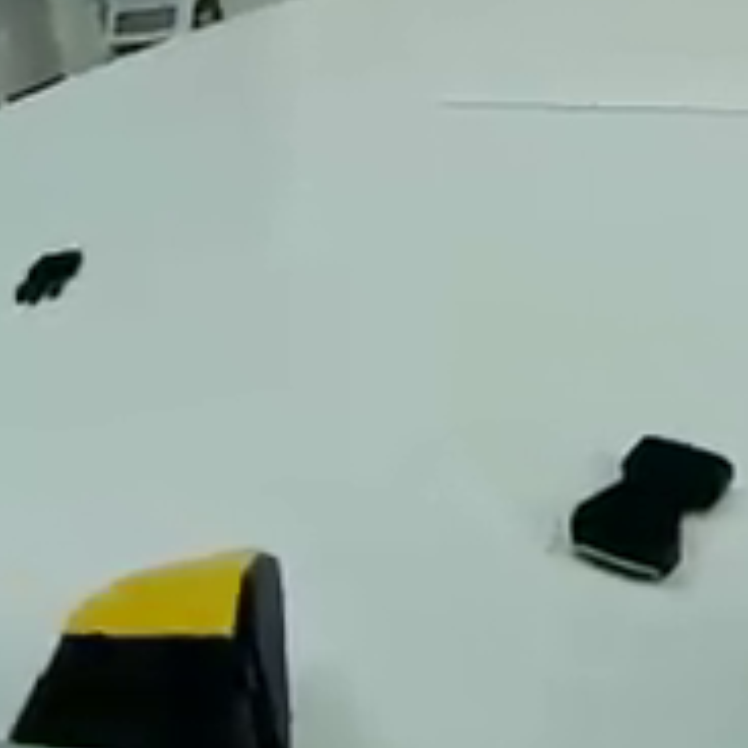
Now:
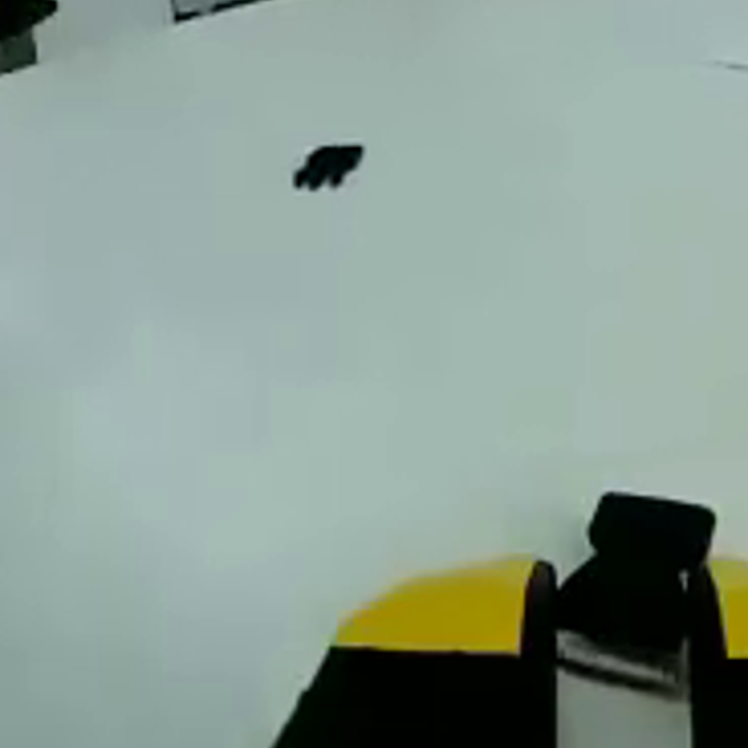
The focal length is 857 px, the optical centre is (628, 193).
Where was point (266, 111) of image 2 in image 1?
[10, 221]
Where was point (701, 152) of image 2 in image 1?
[425, 206]
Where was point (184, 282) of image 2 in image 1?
out of view
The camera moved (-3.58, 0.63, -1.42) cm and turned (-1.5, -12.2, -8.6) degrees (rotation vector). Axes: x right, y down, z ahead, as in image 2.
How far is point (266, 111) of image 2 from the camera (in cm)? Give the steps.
In image 1: (10, 221)
Lens distortion: too large to triangulate
Estimated depth ≈ 39.8 cm
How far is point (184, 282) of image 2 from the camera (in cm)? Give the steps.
In image 1: out of view, so can't triangulate
Estimated depth ≈ 24.3 cm
